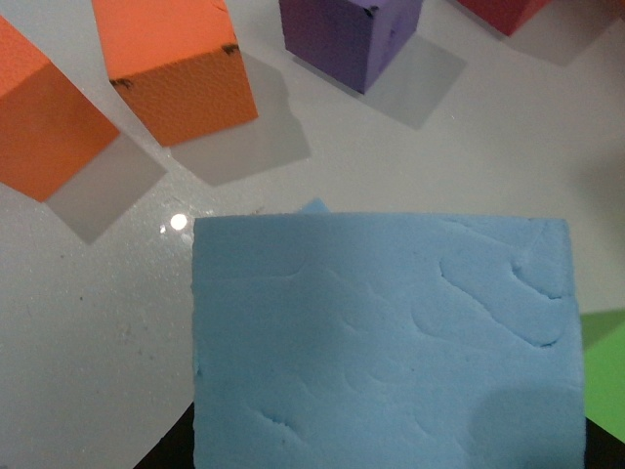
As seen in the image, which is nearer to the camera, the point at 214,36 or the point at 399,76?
the point at 214,36

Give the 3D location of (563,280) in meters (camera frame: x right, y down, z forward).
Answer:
(0.040, 0.007, 0.062)

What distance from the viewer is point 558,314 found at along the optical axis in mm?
61

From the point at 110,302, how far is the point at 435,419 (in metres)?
0.196

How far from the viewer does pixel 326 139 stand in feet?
0.751

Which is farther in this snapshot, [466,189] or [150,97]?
[466,189]

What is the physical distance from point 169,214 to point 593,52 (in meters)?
0.276

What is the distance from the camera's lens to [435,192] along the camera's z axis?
0.218m

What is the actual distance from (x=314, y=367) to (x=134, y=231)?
0.190 m

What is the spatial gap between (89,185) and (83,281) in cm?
5.7

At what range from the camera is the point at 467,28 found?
0.248 metres

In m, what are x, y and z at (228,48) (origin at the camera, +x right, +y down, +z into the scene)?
(-0.038, -0.086, 0.173)

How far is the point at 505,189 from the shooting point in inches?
8.55

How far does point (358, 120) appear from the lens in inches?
9.13

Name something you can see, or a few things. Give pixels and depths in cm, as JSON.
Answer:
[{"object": "top blue block", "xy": [381, 342], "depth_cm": 5.9}]

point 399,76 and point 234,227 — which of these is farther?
point 399,76

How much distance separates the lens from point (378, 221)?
64 millimetres

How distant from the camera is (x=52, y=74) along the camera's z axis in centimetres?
17.7
